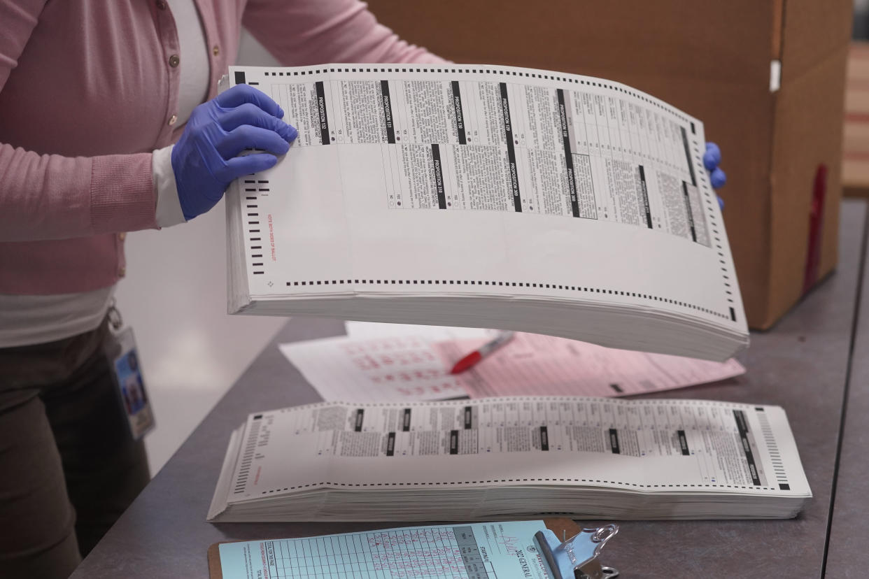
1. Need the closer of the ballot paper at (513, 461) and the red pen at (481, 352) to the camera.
The ballot paper
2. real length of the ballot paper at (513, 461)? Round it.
0.5 m
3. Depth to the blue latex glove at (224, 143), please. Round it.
1.2 m
